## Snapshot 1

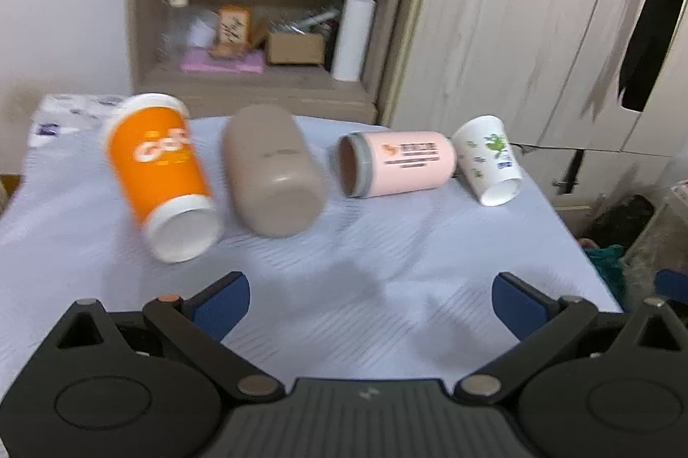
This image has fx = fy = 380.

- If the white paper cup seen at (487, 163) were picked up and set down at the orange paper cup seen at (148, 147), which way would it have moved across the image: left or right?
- Left.
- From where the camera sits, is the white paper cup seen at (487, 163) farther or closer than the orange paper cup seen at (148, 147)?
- Farther.
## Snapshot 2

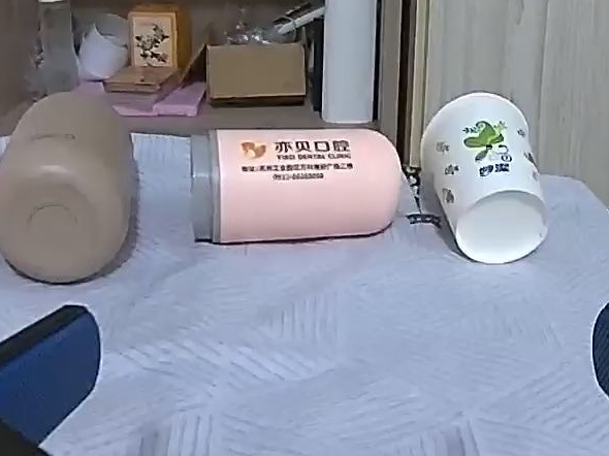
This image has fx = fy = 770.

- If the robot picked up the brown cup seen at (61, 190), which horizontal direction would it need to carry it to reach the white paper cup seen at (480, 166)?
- Right.
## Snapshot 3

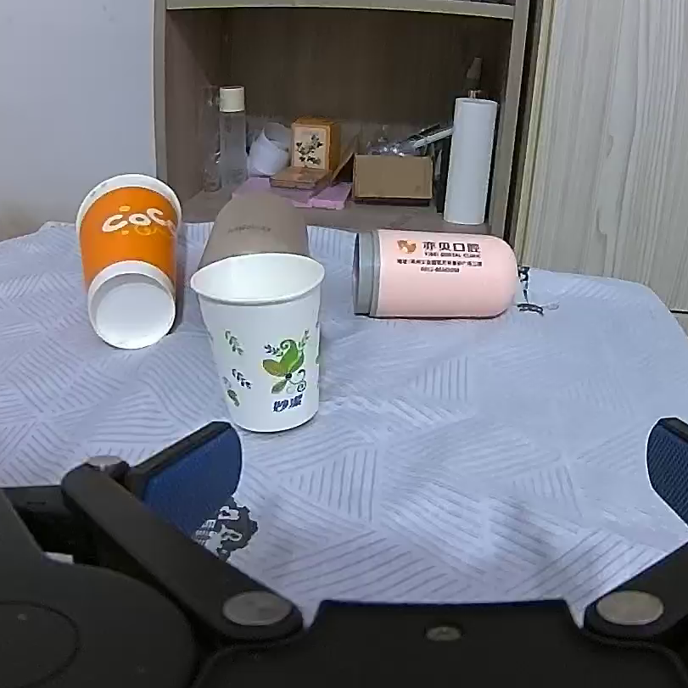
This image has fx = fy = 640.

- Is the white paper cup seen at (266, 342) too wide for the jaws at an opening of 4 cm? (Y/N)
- Y.
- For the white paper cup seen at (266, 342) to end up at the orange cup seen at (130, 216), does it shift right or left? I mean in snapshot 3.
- Left.
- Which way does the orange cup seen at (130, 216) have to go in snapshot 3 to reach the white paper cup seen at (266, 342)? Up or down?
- Down.
